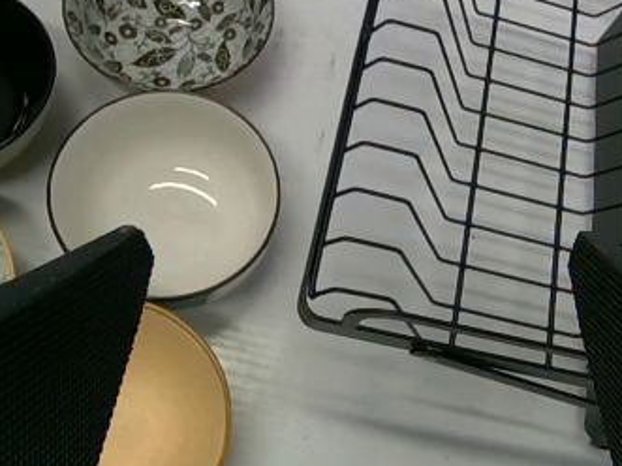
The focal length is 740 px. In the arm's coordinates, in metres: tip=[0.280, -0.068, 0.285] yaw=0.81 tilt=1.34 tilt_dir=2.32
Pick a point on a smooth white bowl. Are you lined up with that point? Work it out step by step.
Smooth white bowl: pixel (160, 162)
Going straight down, the gripper lands at: (259, 411)
Offset right in the picture ≈ -0.069 m
Offset up in the picture ≈ 0.129 m
Picture right, in the arm's axes = (cos(yaw), sin(yaw)) = (cos(0.81), sin(0.81)) = (0.689, 0.724)
Picture up, in the arm's axes = (-sin(yaw), cos(yaw)) = (-0.724, 0.689)
Move = offset right × picture right + offset up × picture up = -0.069 × (0.689, 0.724) + 0.129 × (-0.724, 0.689) = (-0.141, 0.039) m
Goal = tip + move = (0.280, -0.068) + (-0.141, 0.039) = (0.139, -0.029) m
Length of the move = √((-0.141)² + 0.039²) = 0.146 m
Lined up (within 0.02 m)? 0.146 ≥ 0.02, so no
